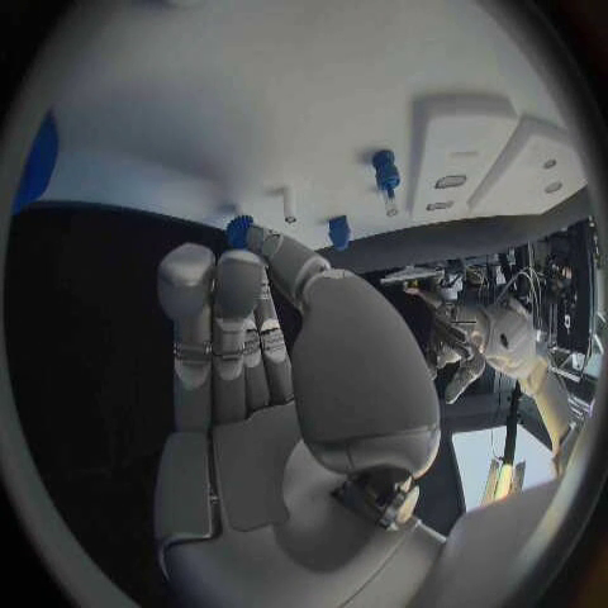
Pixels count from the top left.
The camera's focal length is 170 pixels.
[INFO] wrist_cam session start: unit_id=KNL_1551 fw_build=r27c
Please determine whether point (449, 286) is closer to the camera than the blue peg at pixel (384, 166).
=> No.
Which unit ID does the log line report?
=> KNL_1551
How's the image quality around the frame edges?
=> dark vignette, fisheye distortion
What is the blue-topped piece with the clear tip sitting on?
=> the white tabletop
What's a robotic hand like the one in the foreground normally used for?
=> It's used for grasping and manipulating objects.
